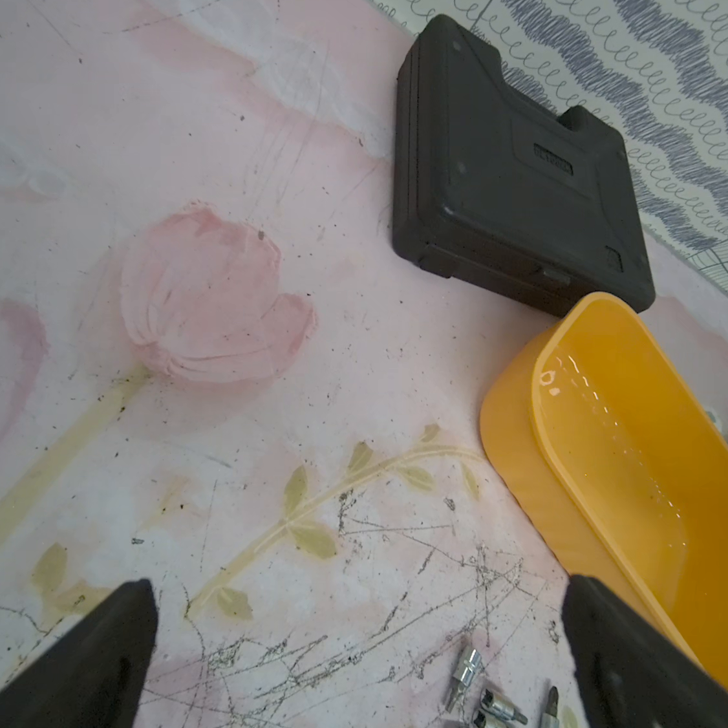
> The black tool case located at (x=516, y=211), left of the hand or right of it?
right
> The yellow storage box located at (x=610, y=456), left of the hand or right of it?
right
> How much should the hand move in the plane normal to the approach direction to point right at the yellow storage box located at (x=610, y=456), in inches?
8.5 in right / 5.9 in down
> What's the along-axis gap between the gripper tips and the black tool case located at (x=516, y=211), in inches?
10.1 in
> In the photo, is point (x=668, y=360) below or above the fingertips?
above
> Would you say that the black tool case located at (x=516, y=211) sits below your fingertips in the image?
no
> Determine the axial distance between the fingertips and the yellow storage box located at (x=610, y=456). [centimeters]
23.7 cm
